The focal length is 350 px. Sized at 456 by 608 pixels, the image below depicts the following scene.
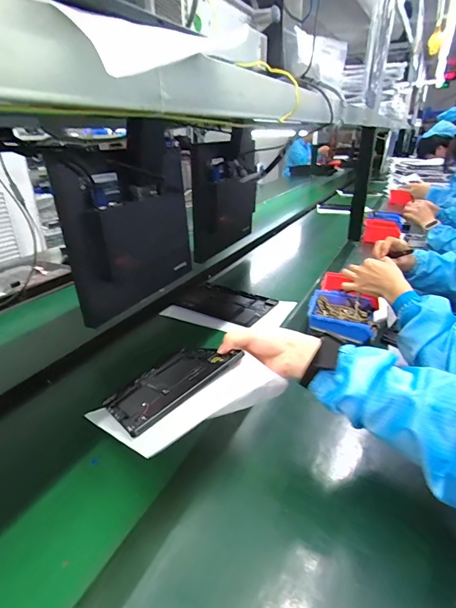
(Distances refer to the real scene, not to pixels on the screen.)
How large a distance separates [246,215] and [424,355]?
721 mm

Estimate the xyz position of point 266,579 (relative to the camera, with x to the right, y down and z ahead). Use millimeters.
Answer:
(39, 275, 352)

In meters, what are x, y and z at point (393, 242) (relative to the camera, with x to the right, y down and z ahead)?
(0.332, -0.123, 0.708)

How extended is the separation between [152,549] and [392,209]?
1470 millimetres

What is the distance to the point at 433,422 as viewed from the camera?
1.160 feet

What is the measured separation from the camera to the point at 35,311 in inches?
36.47

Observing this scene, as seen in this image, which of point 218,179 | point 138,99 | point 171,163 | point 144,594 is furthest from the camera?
point 218,179

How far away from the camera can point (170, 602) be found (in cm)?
33.2

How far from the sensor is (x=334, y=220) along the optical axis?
57.49 inches

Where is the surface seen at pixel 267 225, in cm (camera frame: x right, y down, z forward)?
(21.0, -41.5, 186.2)

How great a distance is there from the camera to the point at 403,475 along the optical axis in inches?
18.13

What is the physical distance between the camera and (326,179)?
2098mm

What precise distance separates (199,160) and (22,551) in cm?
83.7

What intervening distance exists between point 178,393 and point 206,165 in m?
0.689

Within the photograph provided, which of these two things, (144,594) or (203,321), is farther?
(203,321)

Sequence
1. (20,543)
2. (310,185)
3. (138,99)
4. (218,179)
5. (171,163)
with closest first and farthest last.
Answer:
(138,99) < (20,543) < (171,163) < (218,179) < (310,185)

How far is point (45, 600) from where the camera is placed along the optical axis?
39.0cm

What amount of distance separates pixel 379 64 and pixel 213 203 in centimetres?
61.9

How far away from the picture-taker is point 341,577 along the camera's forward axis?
35.0cm

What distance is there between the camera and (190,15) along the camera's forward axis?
1.868 feet

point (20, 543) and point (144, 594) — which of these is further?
point (20, 543)

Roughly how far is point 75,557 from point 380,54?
129.4cm
